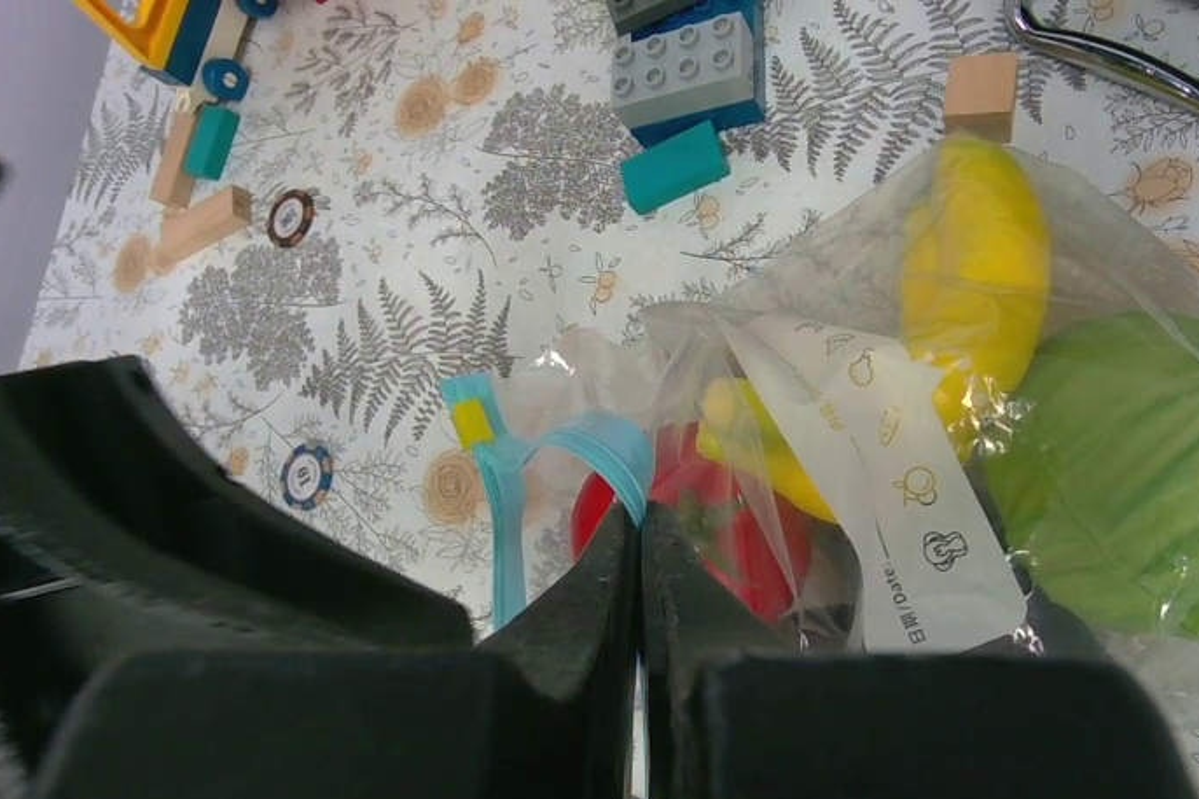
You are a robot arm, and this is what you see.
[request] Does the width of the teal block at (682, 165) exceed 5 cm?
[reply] No.
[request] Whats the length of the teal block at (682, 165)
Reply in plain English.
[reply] around 4.9 cm
